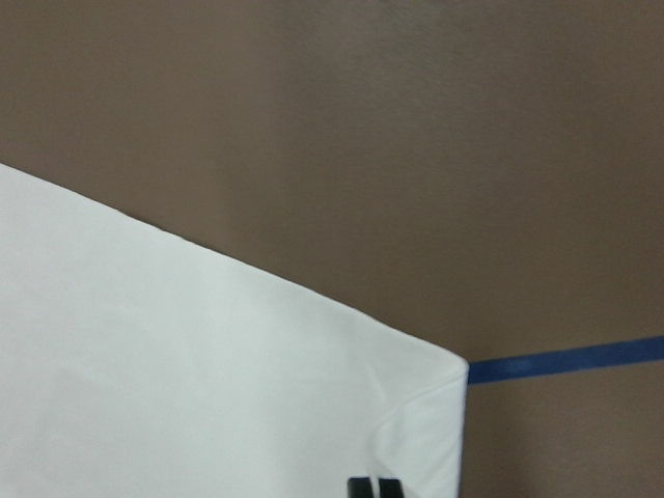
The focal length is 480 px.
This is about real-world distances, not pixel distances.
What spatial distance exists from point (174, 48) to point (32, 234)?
0.13 m

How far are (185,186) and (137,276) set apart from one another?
54mm

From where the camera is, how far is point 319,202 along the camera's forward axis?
9.09 inches

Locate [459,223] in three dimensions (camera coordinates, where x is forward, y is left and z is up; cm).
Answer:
(21.7, -5.7, 1.1)

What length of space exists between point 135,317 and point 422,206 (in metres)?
0.16

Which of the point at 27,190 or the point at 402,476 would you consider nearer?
the point at 402,476

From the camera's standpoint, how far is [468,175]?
0.709ft

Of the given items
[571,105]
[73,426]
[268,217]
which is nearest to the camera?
[571,105]

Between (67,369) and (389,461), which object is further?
(67,369)

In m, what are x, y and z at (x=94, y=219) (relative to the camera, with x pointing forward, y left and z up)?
(0.256, 0.127, 0.015)

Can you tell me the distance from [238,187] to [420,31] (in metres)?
0.11

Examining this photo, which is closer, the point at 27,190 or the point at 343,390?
the point at 343,390

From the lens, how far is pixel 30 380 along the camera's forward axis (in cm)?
26.6

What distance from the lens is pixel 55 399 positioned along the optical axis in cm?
26.3

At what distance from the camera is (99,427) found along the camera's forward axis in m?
0.26

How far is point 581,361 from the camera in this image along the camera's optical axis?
20.7 cm

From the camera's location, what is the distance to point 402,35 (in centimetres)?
22.2

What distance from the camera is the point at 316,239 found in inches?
9.11

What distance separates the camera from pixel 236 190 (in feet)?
0.79

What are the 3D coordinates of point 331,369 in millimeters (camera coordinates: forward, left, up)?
(229, 1, -58)

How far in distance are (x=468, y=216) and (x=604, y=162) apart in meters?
0.06

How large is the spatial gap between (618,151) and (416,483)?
167 mm

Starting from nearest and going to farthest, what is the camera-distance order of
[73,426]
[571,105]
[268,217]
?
[571,105] → [268,217] → [73,426]
